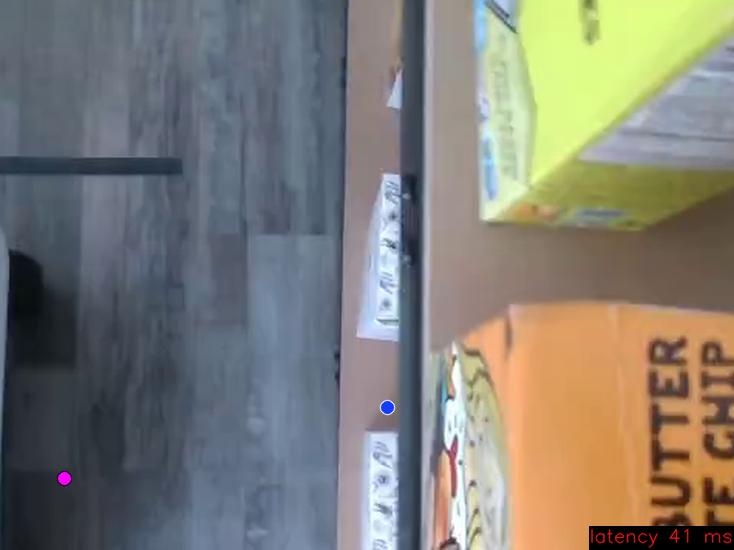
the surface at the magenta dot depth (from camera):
37.4 inches.
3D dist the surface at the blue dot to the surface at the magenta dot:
13.3 inches.
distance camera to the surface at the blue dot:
35.7 inches.
